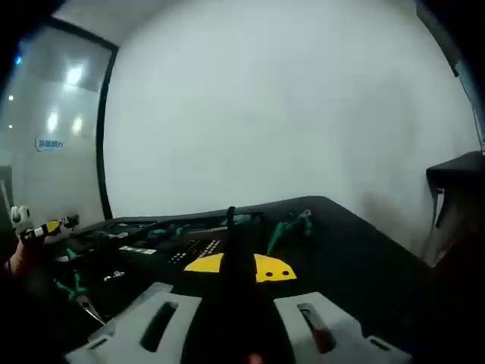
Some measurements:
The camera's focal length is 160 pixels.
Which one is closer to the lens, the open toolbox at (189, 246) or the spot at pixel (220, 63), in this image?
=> the open toolbox at (189, 246)
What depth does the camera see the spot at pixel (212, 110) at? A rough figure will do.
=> ~616 mm
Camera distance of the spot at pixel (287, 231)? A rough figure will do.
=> ~264 mm
